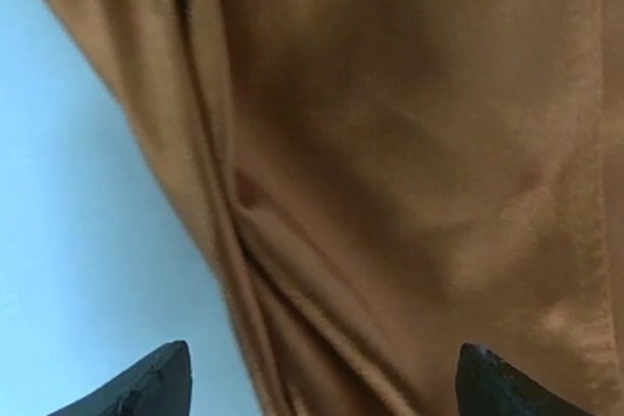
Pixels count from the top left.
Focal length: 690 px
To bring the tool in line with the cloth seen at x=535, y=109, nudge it right.
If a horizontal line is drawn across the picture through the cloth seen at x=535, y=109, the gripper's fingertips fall below it.
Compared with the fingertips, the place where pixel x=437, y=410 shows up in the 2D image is lower.
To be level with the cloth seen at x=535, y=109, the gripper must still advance 5.0 centimetres.
